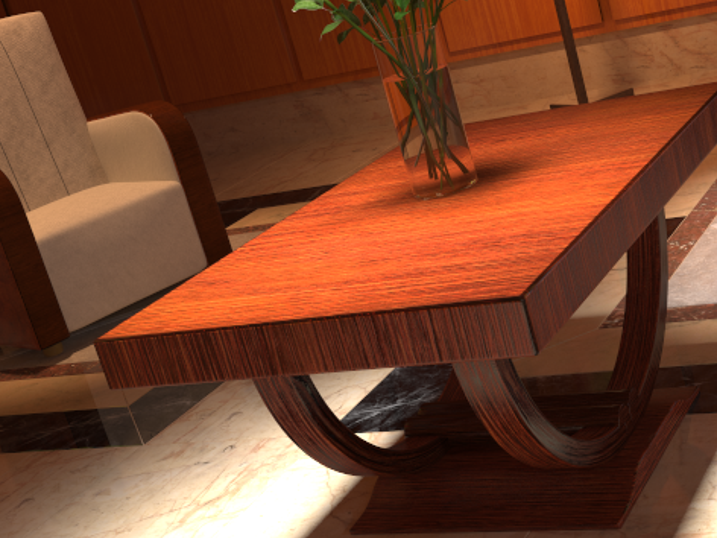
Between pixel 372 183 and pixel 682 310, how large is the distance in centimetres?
85

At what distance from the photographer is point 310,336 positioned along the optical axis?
1.89 m

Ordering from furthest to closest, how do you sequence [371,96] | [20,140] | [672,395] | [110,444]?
[371,96]
[20,140]
[110,444]
[672,395]

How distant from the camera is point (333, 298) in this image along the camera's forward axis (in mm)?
1945

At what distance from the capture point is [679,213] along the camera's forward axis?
3742 mm

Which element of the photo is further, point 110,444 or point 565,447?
point 110,444

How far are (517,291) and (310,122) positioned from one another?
5004 millimetres

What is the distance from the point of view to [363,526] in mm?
2428

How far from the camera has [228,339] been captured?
1966mm

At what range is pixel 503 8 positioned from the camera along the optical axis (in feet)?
19.4

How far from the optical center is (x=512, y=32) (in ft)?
19.5

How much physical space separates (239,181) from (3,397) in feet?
7.79

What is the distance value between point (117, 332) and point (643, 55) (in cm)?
410

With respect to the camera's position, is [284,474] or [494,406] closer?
[494,406]

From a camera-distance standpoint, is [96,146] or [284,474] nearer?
[284,474]

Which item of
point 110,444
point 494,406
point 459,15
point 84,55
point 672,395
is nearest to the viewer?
point 494,406

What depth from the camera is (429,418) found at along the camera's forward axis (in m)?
2.54

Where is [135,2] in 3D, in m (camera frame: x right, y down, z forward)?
(-1.10, -1.33, 6.86)

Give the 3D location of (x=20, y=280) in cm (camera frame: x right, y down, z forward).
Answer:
(-97, 3, 403)

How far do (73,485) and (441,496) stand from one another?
3.33ft

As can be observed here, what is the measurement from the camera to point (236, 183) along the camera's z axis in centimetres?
608

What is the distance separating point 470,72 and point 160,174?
217 centimetres

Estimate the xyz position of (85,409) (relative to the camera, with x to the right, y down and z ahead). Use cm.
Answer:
(-69, 36, 357)
